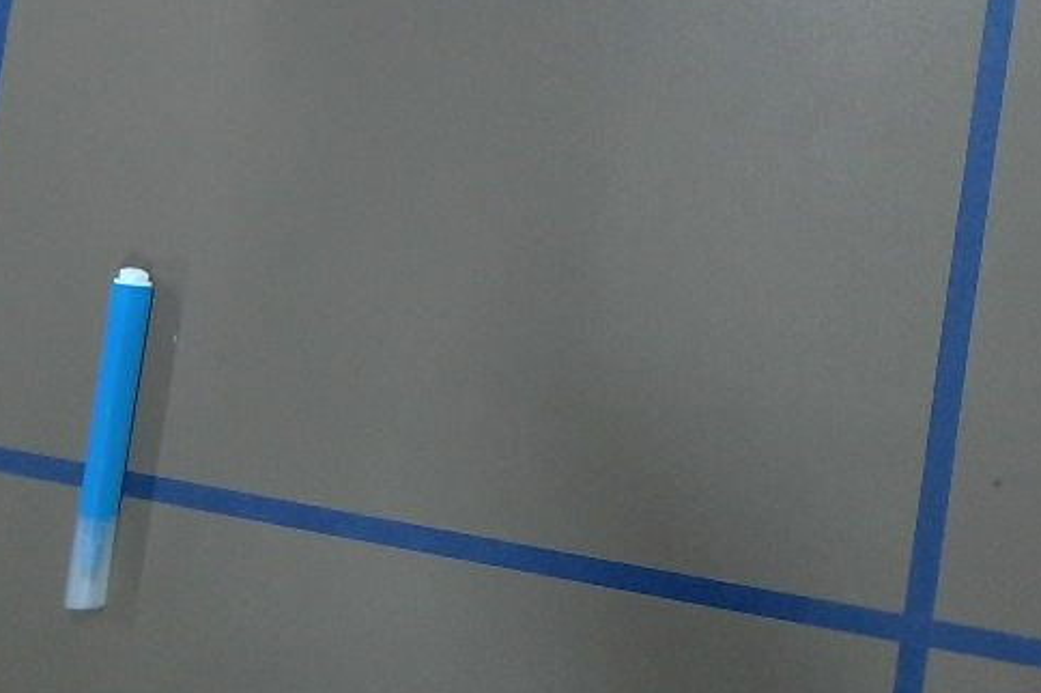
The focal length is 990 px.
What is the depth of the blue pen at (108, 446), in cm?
39.0
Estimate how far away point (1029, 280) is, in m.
0.363
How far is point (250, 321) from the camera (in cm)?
39.8
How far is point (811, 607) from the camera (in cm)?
36.5
